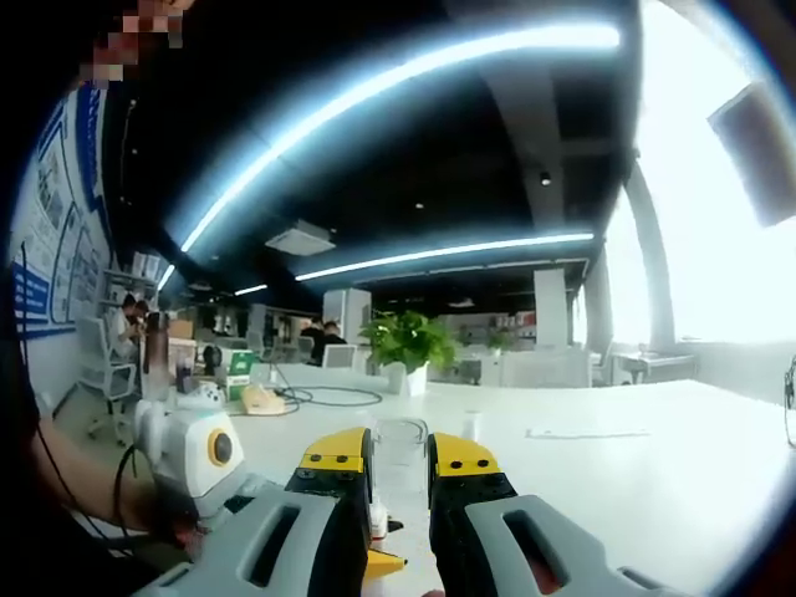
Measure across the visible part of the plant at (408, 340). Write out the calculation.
Physical size ≈ 27.3 cm
Edge pixels: (371, 348), (447, 332)
Size in pixels = √((447 - 371)² + (348 - 332)²) = 78 px
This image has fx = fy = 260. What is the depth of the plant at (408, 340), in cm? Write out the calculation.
Distance = focal length × physical size / size in pixels = 260 × 27.3 / 78 = 91.0 cm
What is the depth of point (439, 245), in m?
3.98
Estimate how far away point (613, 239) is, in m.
2.84
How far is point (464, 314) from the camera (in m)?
5.49
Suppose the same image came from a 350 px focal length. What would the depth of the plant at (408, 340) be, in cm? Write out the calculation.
Distance = focal length × physical size / size in pixels = 350 × 27.3 / 78 = 122.5 cm
